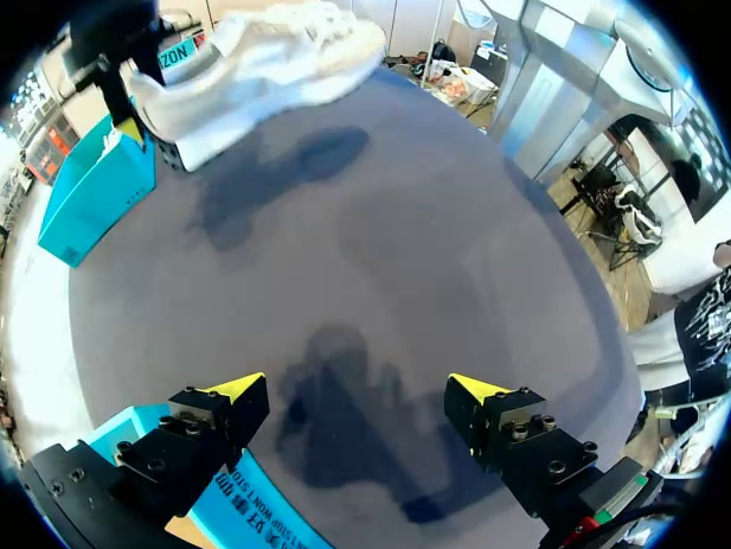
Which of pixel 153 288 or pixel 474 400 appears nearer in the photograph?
pixel 474 400

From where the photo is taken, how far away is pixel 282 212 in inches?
12.94

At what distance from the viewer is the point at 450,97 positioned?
5.691 ft

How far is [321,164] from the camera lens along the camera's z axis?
1.201 feet

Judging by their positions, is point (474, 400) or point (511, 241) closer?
point (474, 400)

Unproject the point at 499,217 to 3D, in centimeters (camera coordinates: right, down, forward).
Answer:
(21.5, -9.3, 35.6)

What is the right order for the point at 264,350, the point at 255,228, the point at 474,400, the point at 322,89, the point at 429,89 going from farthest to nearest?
the point at 429,89 > the point at 255,228 > the point at 264,350 > the point at 322,89 > the point at 474,400

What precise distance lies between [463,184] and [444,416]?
0.345 m

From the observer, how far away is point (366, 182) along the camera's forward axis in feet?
1.172

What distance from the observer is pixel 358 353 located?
270mm

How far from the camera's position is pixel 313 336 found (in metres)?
0.273

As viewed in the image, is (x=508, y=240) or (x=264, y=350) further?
(x=508, y=240)

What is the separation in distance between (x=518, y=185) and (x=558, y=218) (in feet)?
0.352

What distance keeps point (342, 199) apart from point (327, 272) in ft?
0.365

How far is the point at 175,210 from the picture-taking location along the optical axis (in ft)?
1.059

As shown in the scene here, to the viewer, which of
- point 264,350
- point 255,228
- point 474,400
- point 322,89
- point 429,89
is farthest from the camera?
point 429,89

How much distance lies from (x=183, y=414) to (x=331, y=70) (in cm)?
29.6

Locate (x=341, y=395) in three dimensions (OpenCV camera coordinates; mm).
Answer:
(-25, 132, 252)

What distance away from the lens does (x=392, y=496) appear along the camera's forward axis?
0.208m

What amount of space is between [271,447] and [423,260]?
0.972 ft

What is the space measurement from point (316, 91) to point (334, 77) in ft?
0.087

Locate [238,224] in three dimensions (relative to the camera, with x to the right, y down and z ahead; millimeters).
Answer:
(-179, -72, 318)

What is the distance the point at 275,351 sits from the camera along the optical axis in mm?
263
